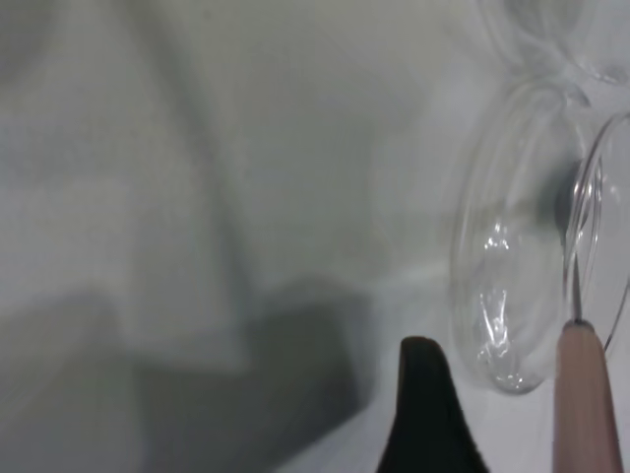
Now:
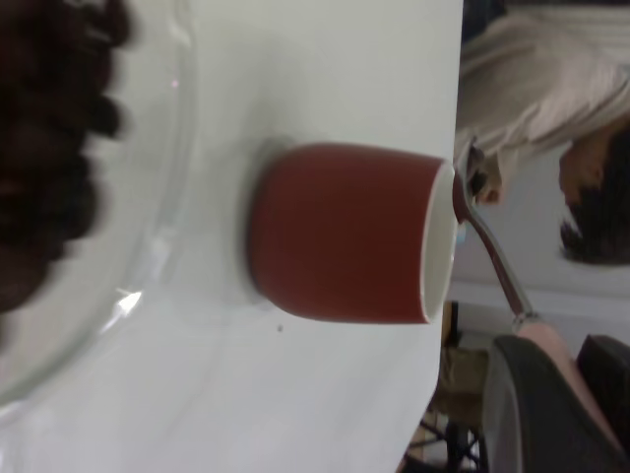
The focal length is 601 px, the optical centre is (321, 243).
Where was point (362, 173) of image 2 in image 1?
out of view
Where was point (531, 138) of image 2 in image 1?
out of view
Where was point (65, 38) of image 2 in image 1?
out of view
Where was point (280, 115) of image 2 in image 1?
out of view
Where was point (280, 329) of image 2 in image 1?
out of view
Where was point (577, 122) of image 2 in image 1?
out of view
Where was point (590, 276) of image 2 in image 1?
out of view
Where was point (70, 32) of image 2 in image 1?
moved
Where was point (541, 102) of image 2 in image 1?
out of view
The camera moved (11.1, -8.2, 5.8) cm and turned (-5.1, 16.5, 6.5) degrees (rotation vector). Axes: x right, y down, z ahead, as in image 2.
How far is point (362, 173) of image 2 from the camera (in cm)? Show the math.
In image 1: out of view, so can't triangulate
Estimated depth ≈ 27.8 cm
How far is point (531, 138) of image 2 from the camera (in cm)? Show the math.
In image 1: out of view, so can't triangulate
Estimated depth ≈ 95.8 cm
